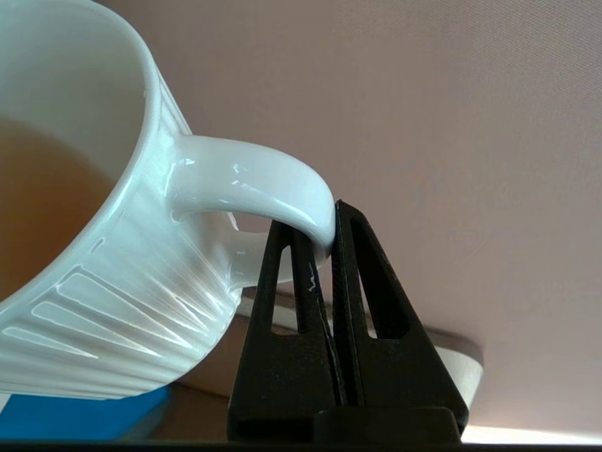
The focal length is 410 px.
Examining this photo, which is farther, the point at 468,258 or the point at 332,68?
the point at 468,258

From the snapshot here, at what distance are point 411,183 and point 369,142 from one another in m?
0.053

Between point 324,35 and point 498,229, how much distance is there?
0.712ft

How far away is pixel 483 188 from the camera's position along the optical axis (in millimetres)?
326

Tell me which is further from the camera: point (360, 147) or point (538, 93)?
point (360, 147)

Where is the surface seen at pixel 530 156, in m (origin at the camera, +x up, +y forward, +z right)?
(0.050, 0.293, 0.165)

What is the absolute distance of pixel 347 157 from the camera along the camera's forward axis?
0.347m

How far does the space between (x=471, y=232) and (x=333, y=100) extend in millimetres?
171

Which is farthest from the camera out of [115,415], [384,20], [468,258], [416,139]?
[115,415]

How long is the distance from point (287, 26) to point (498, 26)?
13.4 cm

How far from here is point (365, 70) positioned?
285mm

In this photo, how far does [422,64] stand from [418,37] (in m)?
0.018

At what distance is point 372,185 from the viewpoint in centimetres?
36.1

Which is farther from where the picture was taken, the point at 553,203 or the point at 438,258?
the point at 438,258

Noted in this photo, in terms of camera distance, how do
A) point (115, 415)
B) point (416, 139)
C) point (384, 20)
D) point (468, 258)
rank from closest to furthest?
point (384, 20), point (416, 139), point (468, 258), point (115, 415)

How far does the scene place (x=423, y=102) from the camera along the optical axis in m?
0.289

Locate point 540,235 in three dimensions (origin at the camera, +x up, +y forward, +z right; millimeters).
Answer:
(-8, 342, 201)

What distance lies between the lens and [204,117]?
1.207 feet

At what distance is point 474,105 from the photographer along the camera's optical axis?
0.279 metres

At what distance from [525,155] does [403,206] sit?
0.107m

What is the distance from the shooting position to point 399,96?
0.957 ft

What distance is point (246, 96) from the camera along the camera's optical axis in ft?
1.098

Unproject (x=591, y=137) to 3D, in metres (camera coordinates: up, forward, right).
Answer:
(0.059, 0.269, 0.191)
